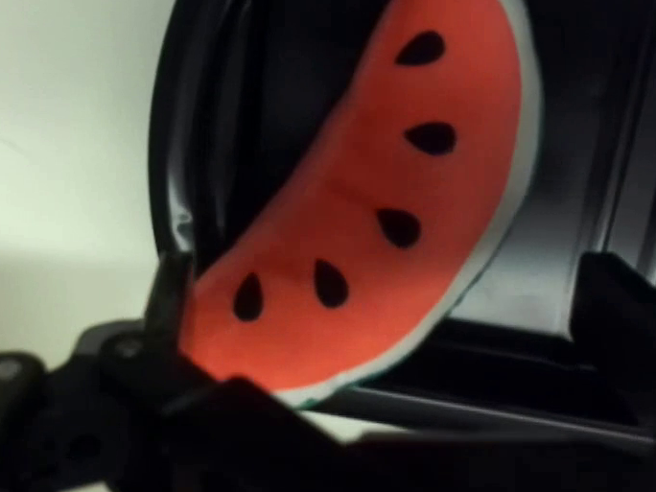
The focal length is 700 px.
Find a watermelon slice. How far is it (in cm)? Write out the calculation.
Location: (356, 261)
Edges: (317, 136), (495, 248)
Apparent span = √((495 - 317)² + (248 - 136)²) = 210 px
Real span ≈ 5.1 cm
Distance = focal length × real span / apparent span = 700 × 5.1 / 210 = 17.0 cm
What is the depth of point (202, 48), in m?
0.187
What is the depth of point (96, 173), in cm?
22.9
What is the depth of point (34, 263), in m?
0.240
